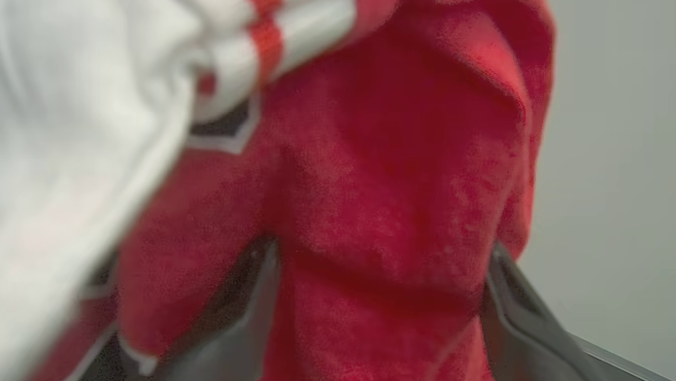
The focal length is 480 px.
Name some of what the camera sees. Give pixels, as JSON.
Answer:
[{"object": "hanging red cloth", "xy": [378, 154]}]

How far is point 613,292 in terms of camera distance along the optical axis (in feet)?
1.874

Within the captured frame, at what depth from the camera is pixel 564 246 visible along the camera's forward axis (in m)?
0.581

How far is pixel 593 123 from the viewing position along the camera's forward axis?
0.505 m

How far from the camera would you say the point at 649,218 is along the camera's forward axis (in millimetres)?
515

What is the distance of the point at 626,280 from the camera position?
0.558m

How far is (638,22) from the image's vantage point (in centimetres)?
44.7

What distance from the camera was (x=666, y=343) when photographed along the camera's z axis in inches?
22.18
